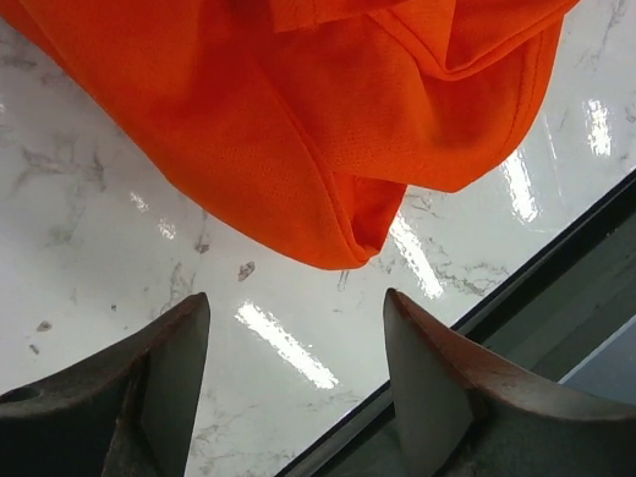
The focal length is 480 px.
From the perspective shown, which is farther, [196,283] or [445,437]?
[196,283]

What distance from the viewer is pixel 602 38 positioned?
25.1 cm

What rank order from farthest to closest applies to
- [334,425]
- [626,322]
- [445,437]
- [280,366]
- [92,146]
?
[626,322] → [334,425] → [280,366] → [92,146] → [445,437]

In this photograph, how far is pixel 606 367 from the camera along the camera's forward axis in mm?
429

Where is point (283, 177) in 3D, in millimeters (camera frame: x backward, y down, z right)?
(-153, -19, -11)

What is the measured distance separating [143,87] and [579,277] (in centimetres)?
32.2

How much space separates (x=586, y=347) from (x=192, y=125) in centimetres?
37.7

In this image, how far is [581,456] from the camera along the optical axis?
4.9cm

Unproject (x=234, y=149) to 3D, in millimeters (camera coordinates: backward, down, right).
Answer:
(-147, -27, -26)

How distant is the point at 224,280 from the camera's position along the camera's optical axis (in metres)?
0.217

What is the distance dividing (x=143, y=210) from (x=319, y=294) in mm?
100

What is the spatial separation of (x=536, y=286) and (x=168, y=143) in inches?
10.94

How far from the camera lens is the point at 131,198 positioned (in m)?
0.181

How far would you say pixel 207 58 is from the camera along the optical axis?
0.487 ft

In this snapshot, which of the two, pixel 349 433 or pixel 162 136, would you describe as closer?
pixel 162 136

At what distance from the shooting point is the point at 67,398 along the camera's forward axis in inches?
2.72

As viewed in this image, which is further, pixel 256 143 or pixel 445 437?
pixel 256 143

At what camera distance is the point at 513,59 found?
0.615 ft

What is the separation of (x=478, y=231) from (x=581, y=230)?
98 mm

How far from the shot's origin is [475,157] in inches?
7.54

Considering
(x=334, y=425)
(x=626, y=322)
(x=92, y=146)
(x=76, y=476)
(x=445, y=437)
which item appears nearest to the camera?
(x=76, y=476)

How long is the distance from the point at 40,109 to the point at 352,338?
0.191 m

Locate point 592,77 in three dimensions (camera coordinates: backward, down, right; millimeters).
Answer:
(-261, -86, 147)
